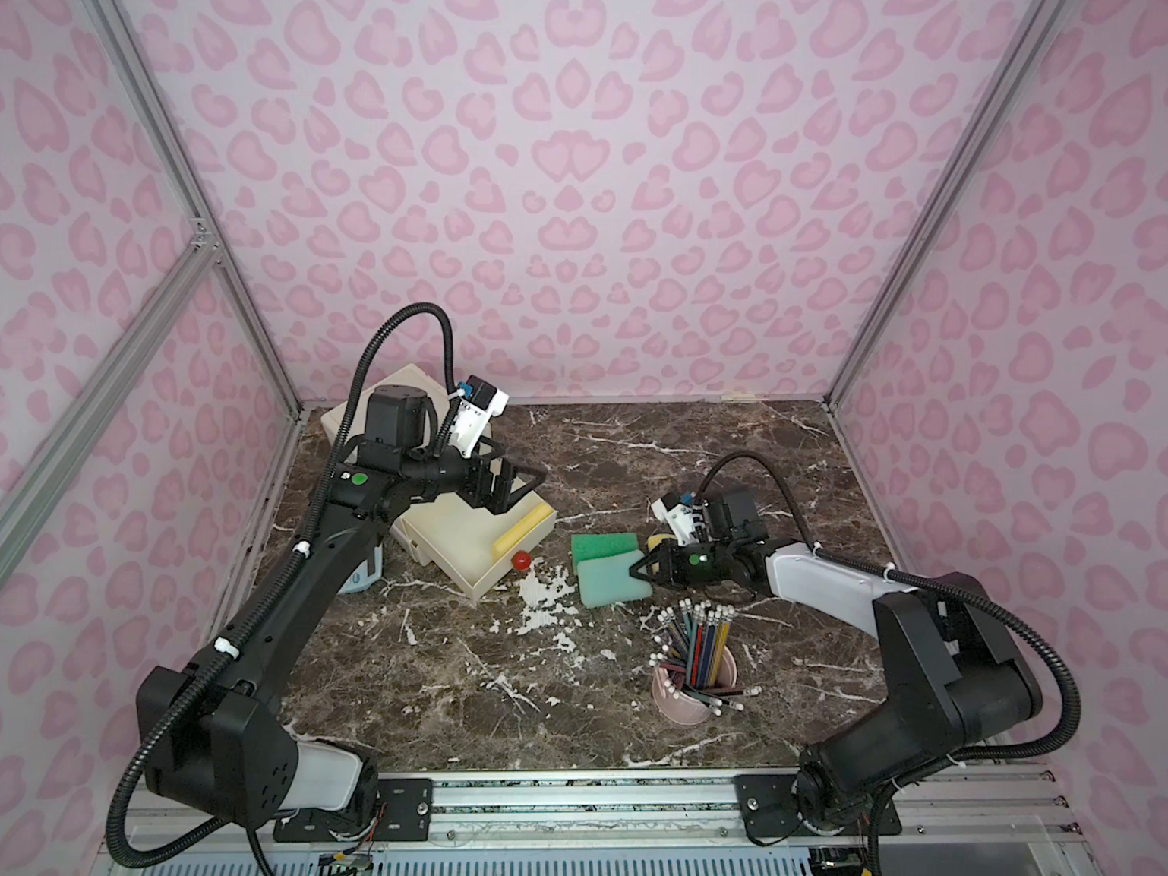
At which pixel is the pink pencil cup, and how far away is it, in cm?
(676, 709), 82.5 cm
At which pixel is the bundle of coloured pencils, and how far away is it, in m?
(690, 640), 0.777 m
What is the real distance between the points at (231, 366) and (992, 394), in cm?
127.9
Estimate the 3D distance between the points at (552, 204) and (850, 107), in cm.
46.1
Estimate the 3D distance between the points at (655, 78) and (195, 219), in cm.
74.4
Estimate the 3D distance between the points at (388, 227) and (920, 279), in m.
0.937
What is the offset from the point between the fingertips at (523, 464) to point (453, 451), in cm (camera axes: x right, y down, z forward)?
-8.2, -1.8, -7.5
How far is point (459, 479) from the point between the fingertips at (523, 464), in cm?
11.4
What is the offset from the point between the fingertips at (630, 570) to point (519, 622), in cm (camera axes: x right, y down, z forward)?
-17.8, 8.8, 1.7
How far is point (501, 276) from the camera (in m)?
1.052
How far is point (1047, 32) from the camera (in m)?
0.733
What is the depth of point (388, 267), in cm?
103.3
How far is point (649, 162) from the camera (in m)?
0.902
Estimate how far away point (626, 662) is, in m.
0.876
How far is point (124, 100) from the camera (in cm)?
78.3
